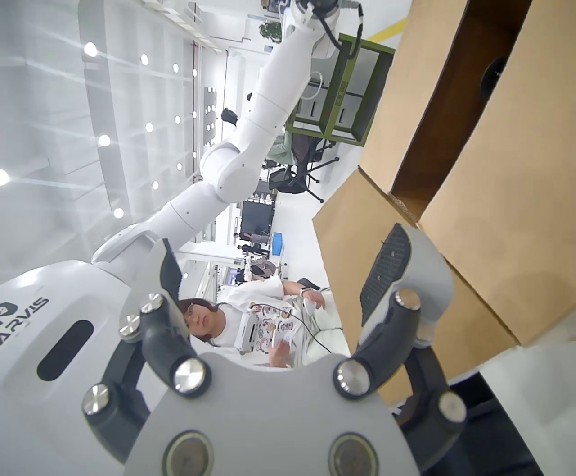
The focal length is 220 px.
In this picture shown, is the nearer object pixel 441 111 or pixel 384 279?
pixel 384 279

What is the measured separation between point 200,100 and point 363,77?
19.005 feet

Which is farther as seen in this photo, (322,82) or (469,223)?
(322,82)

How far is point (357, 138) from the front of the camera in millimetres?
1651

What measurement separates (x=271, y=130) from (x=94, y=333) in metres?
0.396

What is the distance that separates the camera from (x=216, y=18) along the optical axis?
5.166 m

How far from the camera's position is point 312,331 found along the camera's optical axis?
0.964 m

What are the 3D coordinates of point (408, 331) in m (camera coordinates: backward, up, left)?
(-0.063, -0.031, -0.039)

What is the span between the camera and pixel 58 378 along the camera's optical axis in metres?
0.195

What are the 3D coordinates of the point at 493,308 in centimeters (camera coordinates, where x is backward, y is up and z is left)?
(-12.8, -5.1, -13.9)

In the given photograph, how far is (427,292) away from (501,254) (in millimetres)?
106

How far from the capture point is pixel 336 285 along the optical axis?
0.918 feet

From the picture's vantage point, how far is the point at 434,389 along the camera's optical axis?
0.060 metres

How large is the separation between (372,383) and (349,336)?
0.636ft

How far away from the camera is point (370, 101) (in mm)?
1529

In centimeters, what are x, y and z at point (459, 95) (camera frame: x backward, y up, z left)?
(-29.2, 19.9, -26.7)

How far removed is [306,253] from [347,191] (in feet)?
9.464

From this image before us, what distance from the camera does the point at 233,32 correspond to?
5321 mm

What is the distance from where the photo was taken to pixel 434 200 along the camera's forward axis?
185mm

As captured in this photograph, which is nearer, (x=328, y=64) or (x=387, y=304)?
(x=387, y=304)

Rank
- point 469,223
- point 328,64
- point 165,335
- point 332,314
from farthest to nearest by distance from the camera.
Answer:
point 328,64, point 332,314, point 469,223, point 165,335

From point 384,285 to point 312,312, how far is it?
98.4 centimetres

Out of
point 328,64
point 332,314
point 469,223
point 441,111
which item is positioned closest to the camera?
point 469,223
